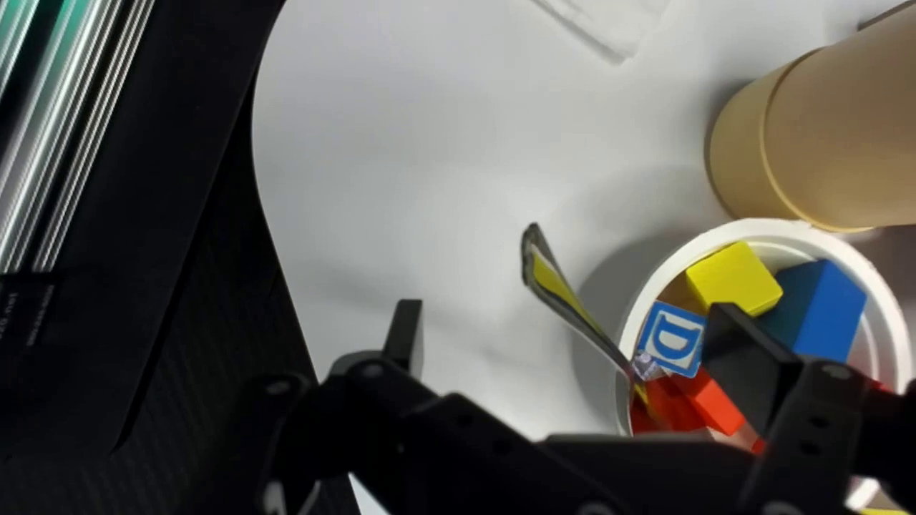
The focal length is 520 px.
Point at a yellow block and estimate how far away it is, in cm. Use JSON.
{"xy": [730, 277], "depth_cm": 24.4}
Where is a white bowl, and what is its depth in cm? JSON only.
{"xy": [787, 242], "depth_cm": 25.1}
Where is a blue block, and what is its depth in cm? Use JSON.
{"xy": [812, 319], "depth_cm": 23.7}
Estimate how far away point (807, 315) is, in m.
0.237
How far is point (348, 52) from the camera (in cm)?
27.7
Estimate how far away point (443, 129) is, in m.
0.284
